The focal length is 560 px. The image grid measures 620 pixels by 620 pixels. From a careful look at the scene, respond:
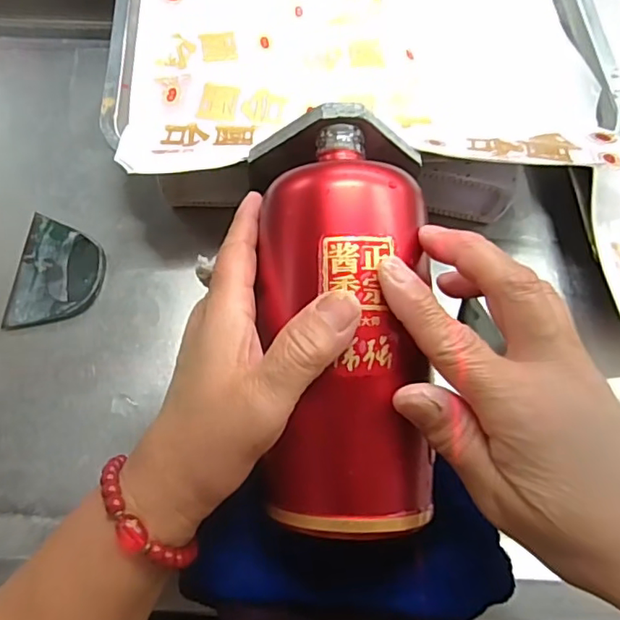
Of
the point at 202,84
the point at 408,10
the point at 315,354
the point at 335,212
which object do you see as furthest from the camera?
the point at 408,10

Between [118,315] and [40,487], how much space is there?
0.114 m

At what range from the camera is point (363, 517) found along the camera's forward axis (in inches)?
9.93

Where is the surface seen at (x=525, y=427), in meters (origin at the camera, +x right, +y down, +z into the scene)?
(0.077, 0.042, 0.212)

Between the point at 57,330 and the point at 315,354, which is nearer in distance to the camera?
the point at 315,354

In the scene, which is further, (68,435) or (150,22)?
(150,22)

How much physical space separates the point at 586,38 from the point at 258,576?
407mm

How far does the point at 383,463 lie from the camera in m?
0.251

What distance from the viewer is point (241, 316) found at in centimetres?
24.1

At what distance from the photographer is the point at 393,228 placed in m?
0.265

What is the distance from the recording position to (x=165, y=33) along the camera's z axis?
1.273 ft

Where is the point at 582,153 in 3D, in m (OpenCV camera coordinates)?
(0.164, -0.096, 0.347)

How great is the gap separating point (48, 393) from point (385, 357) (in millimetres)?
230

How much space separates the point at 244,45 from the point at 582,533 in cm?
35.7

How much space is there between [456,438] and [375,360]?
0.043 metres

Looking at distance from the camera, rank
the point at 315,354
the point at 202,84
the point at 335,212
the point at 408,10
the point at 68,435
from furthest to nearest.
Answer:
the point at 408,10 → the point at 202,84 → the point at 68,435 → the point at 335,212 → the point at 315,354

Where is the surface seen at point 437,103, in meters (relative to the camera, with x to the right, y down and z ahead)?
(0.087, -0.144, 0.386)

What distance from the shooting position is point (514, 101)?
39.1 centimetres

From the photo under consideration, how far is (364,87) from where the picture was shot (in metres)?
0.386

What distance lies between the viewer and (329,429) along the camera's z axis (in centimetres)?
24.7

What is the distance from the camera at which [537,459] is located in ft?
0.694

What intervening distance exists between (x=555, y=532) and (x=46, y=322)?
311 millimetres

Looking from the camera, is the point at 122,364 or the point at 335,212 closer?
the point at 335,212
